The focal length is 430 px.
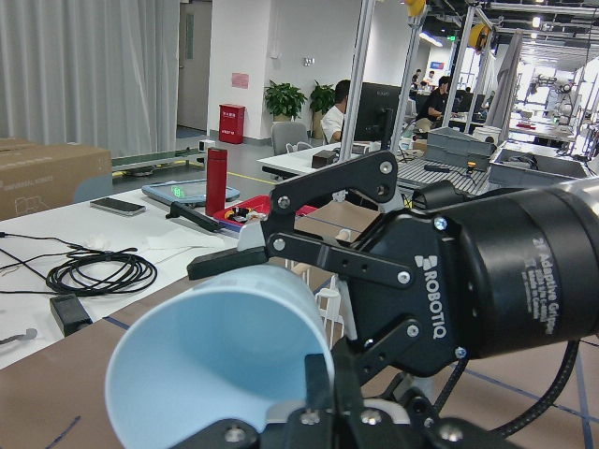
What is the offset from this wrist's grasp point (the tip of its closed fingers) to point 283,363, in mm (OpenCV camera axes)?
(-22, 10, 53)

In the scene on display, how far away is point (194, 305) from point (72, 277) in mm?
868

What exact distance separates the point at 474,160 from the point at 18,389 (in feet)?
7.241

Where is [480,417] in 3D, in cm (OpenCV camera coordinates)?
(25.1, 26.9, 60.8)

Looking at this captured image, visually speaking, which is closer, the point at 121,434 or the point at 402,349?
the point at 121,434

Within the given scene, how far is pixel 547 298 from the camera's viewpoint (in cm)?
17.7

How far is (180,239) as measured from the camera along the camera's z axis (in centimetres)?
122.5

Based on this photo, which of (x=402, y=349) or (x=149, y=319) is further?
(x=402, y=349)

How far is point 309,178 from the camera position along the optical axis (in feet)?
0.631

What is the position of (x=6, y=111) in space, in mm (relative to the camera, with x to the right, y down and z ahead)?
(-2203, -855, 3220)

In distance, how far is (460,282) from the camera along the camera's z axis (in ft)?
0.631

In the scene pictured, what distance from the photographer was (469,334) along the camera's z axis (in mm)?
193

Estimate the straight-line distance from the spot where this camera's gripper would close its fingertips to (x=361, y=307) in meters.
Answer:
0.047

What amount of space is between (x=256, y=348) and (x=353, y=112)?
1.235 meters

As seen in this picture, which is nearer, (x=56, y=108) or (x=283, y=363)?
(x=283, y=363)

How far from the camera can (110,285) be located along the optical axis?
934 mm

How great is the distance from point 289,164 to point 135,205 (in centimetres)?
103.6

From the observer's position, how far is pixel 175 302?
172mm

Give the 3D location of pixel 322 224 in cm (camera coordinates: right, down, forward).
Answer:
(6.0, -0.4, 126.1)

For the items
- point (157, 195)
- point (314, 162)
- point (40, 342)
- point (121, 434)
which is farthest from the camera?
point (314, 162)

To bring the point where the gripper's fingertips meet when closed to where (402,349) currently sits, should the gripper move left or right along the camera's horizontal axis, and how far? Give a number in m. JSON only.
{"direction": "right", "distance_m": 0.033}

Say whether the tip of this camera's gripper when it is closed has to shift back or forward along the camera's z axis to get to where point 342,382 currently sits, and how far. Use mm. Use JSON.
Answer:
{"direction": "back", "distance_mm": 24}

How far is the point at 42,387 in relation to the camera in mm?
556

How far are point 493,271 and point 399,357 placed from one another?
0.194 feet

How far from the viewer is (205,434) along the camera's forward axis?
0.106 m

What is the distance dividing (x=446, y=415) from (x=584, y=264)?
1.648 feet

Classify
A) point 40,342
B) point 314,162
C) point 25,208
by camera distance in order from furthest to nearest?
point 25,208 > point 314,162 > point 40,342
